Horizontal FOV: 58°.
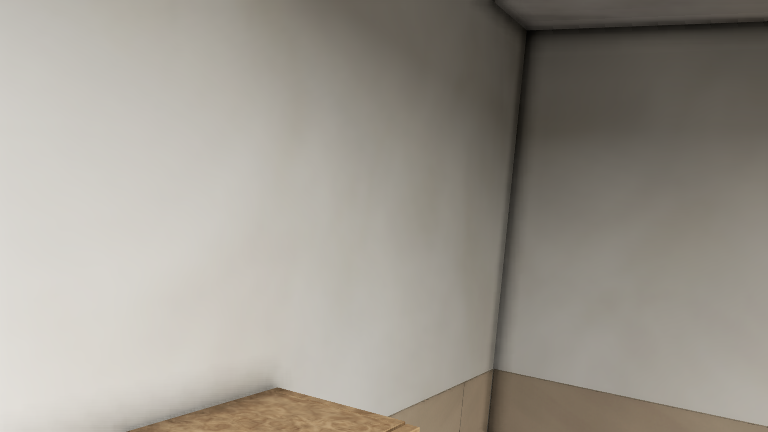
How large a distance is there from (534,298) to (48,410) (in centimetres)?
106.2

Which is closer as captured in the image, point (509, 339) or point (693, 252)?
point (693, 252)

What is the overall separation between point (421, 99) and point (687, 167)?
0.571 m

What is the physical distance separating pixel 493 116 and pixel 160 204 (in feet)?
2.769

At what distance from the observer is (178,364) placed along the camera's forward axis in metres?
0.679

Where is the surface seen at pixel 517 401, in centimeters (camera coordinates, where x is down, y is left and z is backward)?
(38.7, -27.9, -145.7)

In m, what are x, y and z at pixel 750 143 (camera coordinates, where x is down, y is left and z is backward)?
(-0.131, -0.663, -1.264)

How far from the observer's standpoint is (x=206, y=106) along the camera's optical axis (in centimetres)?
68.0

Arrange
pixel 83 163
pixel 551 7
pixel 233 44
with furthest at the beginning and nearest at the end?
pixel 551 7, pixel 233 44, pixel 83 163

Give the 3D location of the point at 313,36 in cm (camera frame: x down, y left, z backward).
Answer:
(-21.1, 8.3, -82.1)

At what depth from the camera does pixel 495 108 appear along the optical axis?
1357mm

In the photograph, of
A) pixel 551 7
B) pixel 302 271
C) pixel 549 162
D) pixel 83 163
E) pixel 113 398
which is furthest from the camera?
pixel 549 162

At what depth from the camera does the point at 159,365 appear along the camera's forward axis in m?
0.658

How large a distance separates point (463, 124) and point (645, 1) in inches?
14.94

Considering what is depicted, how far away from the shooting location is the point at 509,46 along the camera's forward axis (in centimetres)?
139.2

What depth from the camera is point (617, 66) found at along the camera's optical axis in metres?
1.382

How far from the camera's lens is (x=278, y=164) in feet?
2.579

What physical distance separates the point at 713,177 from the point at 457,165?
1.595 feet

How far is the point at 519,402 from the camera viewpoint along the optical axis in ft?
4.772

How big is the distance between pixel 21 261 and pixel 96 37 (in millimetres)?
188

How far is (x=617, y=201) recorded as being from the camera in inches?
54.07

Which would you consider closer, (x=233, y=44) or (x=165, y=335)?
(x=165, y=335)
